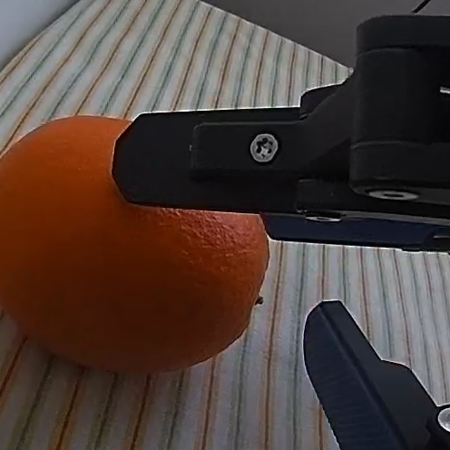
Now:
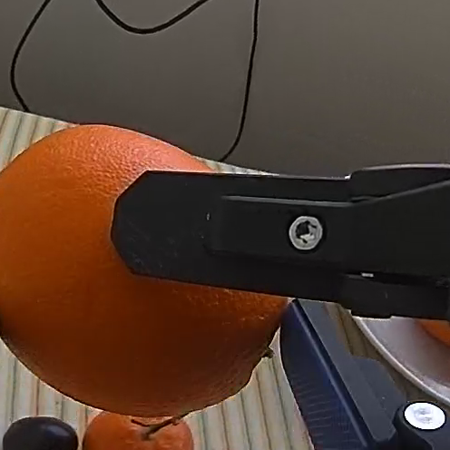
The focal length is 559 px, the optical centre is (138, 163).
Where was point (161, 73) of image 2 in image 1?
out of view
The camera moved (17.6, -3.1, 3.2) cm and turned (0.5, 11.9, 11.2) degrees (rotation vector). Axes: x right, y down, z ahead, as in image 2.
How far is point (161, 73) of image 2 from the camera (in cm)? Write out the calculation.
Match in image 1: out of view, so can't triangulate
Depth by eye ~ 51.4 cm
